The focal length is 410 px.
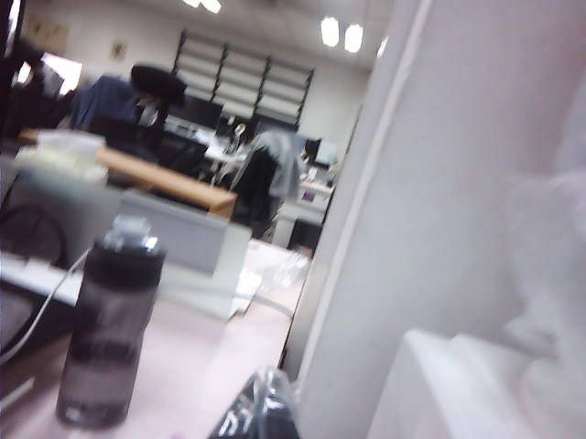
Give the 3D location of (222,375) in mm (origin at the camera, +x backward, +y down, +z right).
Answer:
(-580, 215, -108)

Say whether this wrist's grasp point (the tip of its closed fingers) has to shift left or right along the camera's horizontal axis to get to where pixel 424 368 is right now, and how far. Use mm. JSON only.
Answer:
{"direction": "right", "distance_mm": 96}

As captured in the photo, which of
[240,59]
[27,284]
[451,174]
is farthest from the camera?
[240,59]

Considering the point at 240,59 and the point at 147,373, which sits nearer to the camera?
the point at 147,373

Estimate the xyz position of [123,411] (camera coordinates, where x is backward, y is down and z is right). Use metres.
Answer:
(-0.437, 0.199, -0.186)

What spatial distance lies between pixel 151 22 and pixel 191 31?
0.50 meters

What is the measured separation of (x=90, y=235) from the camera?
2.399 ft

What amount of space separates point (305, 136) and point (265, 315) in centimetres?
470.0

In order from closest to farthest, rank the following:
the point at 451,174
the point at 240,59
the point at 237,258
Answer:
the point at 451,174
the point at 237,258
the point at 240,59

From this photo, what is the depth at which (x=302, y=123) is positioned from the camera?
533.4 centimetres

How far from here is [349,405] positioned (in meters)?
0.41

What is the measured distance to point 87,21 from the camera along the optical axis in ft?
16.83

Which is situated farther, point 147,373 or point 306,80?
point 306,80

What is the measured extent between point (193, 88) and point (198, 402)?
5.29m

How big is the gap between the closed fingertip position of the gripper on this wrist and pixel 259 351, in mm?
607

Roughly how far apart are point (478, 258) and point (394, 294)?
82 mm

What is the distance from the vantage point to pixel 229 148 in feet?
15.96

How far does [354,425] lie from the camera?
0.41m

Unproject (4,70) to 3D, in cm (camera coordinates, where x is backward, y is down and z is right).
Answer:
(-49.1, -17.8, -35.1)

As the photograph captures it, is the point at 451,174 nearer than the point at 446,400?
No

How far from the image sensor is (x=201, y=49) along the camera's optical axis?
5.20m

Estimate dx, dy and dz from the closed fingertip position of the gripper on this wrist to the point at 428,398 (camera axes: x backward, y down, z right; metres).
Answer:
(-0.174, 0.076, 0.091)

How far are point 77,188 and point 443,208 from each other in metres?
0.62

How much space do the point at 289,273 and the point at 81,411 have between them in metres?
0.73

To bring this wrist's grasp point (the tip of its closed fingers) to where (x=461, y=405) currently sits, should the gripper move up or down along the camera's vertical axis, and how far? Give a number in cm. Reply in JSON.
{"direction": "down", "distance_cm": 7.0}

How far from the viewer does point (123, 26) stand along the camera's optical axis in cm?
515.4

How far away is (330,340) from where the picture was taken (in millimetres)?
410
